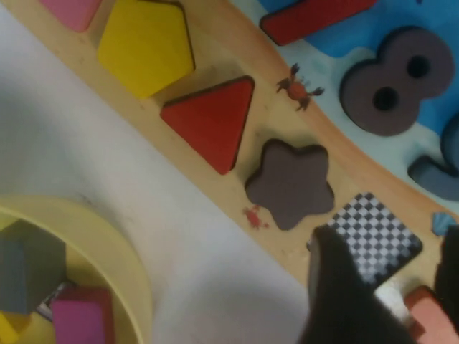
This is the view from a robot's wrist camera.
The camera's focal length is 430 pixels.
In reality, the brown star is 35 mm wide.
